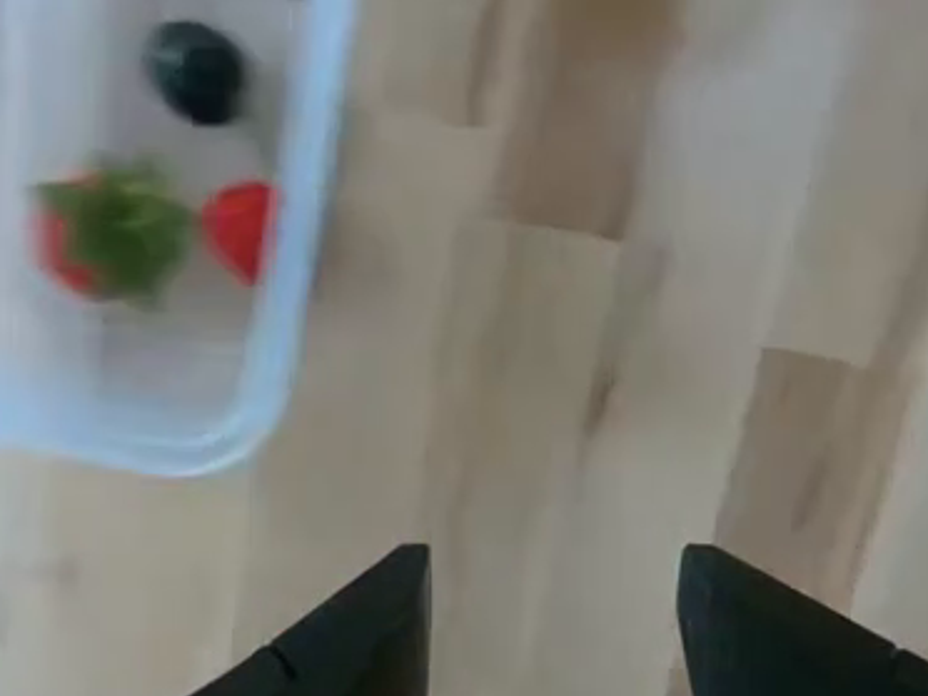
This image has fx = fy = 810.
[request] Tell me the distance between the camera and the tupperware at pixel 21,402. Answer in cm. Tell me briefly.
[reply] Maybe 23.7 cm.
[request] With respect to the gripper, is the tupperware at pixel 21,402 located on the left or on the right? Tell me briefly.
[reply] Looks like left.
